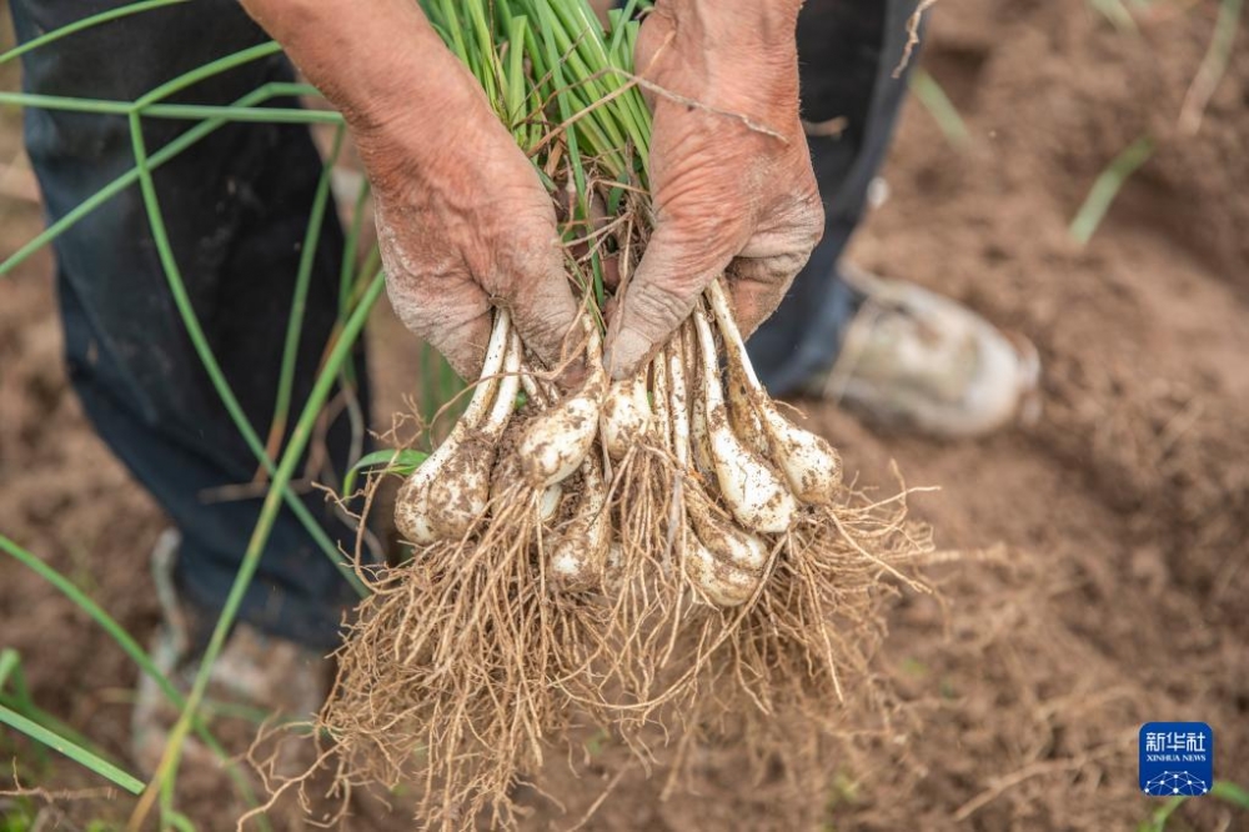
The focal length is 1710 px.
Prompt: For my lab report, what is the width of the dirt-stained shoe at pixel x=231, y=685? (in cm)
Response: 9.9 centimeters

Prompt: The green stalk at pixel x=261, y=536 is how far from the camera? (in cm)
Response: 78.4 centimeters

Prompt: Jaw opening for the white shoe at pixel x=928, y=365? (in cm)
Response: 8.9 centimeters

Prompt: I'm wondering how far the white shoe at pixel x=928, y=365 is from the dirt-stained shoe at pixel x=231, y=685. (in cm)
Response: 48.0 centimeters

